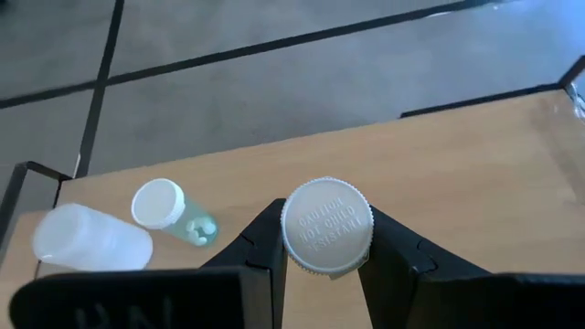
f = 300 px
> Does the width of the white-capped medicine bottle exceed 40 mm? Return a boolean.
False
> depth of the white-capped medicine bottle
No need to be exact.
84 mm
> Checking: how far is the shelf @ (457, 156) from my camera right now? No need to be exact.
207 mm
